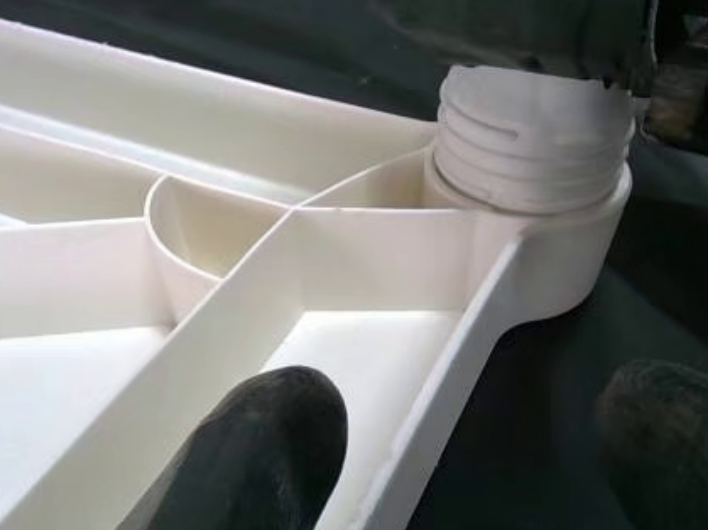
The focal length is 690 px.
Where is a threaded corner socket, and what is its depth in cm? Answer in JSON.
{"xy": [534, 176], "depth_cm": 13.3}
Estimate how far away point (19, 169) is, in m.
0.161
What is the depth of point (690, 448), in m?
0.076
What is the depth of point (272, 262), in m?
0.134
